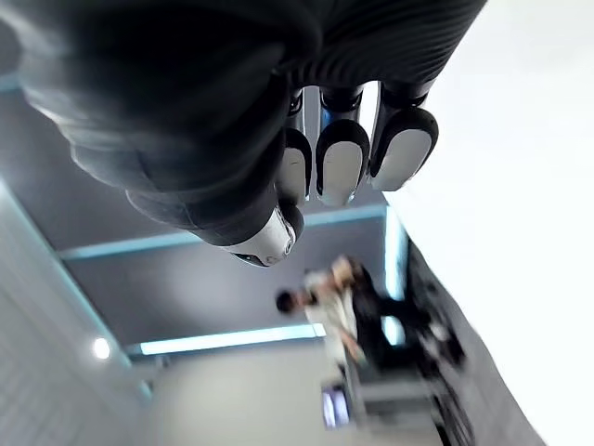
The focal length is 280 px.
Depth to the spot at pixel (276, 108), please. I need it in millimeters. 64 millimeters.
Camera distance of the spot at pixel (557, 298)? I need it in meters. 0.17 meters.
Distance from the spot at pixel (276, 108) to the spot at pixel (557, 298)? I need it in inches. 8 inches.
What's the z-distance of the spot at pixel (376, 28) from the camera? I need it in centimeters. 6 centimeters.
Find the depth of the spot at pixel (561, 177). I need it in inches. 6 inches.
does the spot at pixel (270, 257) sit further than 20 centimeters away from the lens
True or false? False.
